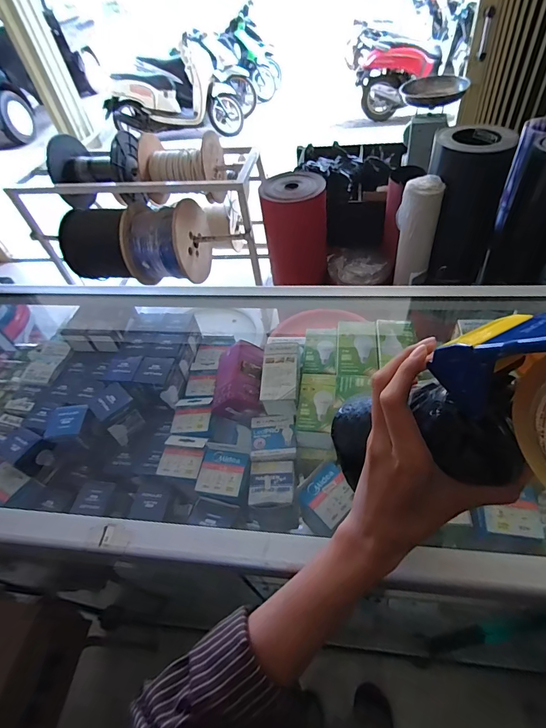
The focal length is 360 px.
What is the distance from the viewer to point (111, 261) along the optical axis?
6.164 ft

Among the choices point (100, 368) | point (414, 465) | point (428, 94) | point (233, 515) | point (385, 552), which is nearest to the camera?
point (414, 465)

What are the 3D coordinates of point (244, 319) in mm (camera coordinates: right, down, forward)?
(-84, -139, 1104)

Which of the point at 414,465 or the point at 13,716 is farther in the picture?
the point at 13,716

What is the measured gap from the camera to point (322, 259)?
150.9 centimetres

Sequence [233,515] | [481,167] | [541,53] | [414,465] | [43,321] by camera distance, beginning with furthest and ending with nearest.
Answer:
[541,53] → [43,321] → [481,167] → [233,515] → [414,465]

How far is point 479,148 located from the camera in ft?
3.47

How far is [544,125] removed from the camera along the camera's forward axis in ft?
3.79

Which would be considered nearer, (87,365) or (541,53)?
(87,365)

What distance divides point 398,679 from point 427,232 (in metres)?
2.32

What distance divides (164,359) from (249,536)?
13.50 inches

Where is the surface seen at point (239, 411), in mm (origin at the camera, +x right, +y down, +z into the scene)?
(-51, 73, 578)

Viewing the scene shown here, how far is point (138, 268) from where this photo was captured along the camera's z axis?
1.64 meters

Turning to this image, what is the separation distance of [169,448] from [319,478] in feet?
0.74

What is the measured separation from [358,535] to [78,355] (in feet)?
1.90

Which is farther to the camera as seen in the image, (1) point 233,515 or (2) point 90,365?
(2) point 90,365

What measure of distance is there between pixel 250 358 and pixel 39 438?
12.64 inches

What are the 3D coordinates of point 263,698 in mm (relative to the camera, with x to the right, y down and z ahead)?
(-6, 224, 255)

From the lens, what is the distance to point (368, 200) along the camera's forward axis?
147.9cm

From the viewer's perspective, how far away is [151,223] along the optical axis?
1.54m

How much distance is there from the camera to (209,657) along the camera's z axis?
0.28m

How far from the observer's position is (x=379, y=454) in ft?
0.76

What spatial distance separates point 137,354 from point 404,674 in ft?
7.91
